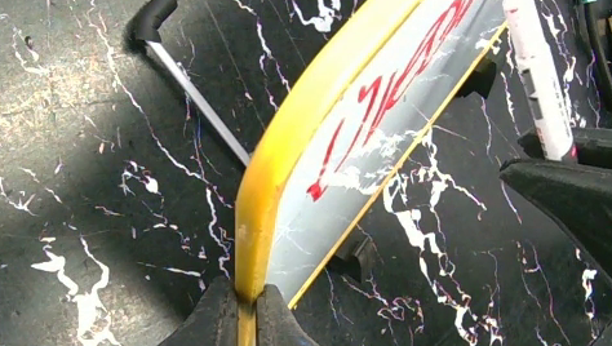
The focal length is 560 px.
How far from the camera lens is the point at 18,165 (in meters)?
0.224

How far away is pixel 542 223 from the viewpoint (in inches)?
16.55

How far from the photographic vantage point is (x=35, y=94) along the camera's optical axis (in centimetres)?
23.0

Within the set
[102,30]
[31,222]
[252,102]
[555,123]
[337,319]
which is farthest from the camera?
[337,319]

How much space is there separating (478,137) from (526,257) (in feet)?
0.320

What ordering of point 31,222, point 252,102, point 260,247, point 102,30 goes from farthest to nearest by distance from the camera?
1. point 252,102
2. point 102,30
3. point 31,222
4. point 260,247

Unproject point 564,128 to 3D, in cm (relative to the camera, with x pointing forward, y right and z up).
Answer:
(20.6, 9.0, 1.5)

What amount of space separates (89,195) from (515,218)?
293 mm

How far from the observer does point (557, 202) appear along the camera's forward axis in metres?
0.220

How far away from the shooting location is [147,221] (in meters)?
0.255

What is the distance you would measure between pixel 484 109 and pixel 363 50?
1.043 ft

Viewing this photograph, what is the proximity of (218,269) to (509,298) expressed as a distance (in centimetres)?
22.7

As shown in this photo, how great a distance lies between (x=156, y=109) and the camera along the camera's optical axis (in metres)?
0.260

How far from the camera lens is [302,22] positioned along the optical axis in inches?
12.13

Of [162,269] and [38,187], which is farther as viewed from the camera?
[162,269]

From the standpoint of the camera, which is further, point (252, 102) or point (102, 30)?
point (252, 102)

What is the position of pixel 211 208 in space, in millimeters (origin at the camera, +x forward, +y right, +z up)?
(273, -47, -18)

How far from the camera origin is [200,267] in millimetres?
268

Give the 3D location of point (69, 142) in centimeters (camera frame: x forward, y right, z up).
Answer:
(23.6, -10.3, 1.3)

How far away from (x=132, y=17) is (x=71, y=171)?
0.250 ft

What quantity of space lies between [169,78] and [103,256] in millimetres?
89

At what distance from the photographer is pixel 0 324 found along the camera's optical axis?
216 millimetres

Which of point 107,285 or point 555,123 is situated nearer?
point 555,123
